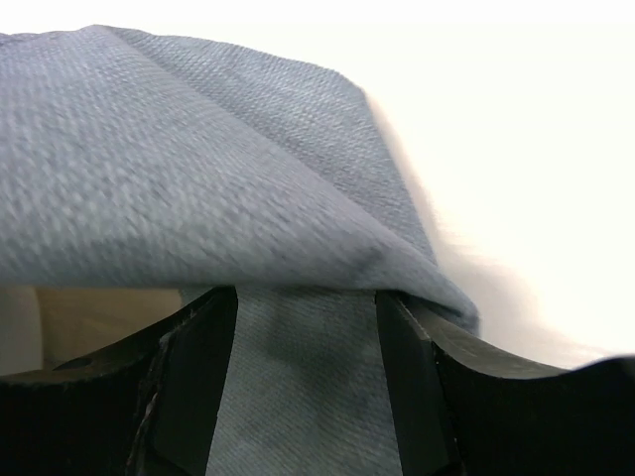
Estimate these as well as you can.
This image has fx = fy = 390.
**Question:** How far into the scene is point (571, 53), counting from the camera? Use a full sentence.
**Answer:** The z-distance from the camera to point (571, 53) is 0.170 m.

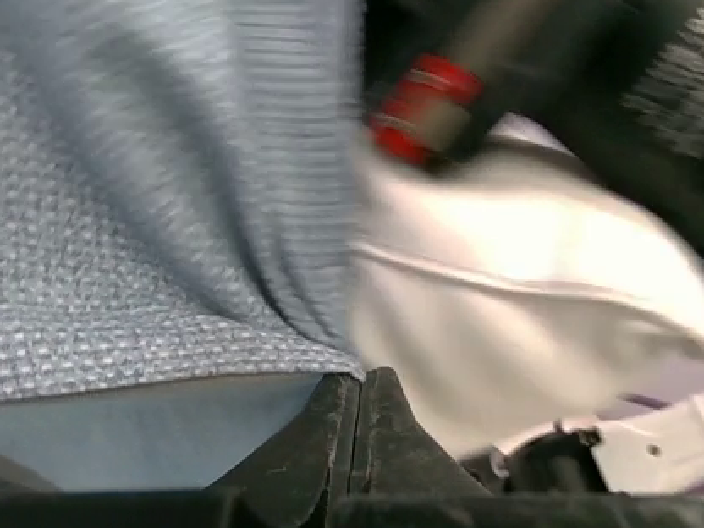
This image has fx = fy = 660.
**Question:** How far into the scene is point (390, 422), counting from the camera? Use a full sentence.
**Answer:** The z-distance from the camera to point (390, 422) is 0.103 m.

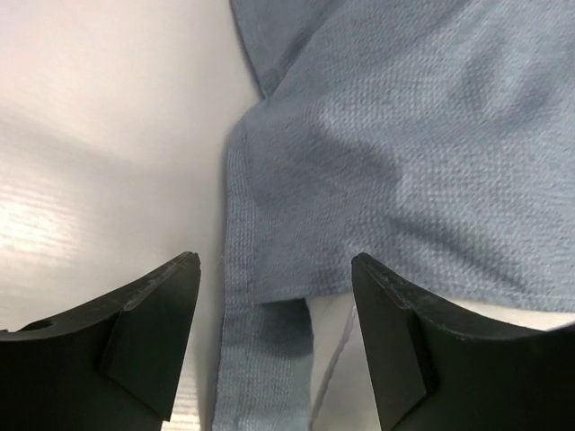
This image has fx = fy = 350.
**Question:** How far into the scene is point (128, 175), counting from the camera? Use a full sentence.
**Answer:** The z-distance from the camera to point (128, 175) is 0.223 m.

